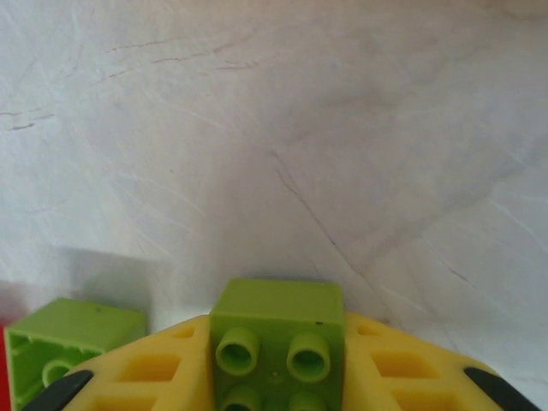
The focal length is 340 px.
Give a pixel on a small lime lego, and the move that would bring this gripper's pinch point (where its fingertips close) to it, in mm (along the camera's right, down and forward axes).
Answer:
(276,338), offset (0, -4, -15)

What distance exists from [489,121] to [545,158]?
1.6 cm

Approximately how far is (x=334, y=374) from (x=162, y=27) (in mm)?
99

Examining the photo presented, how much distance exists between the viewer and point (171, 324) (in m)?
0.110

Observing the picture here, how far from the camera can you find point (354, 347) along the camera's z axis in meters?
0.073

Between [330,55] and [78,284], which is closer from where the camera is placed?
[330,55]

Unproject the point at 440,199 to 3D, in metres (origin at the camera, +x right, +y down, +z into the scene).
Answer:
(0.044, -0.002, 0.087)

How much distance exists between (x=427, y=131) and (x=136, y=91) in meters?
0.080

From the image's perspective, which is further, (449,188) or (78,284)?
(78,284)

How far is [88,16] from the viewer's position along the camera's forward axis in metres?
0.094

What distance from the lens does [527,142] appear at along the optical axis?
81 millimetres

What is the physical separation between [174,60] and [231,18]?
19mm

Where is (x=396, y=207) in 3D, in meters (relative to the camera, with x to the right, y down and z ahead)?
(0.034, 0.000, 0.089)

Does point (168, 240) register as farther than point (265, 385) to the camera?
Yes

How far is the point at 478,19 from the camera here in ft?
0.253

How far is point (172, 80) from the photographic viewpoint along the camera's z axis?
93 millimetres

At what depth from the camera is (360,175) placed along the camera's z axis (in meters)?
0.089

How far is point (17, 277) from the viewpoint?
11.8cm
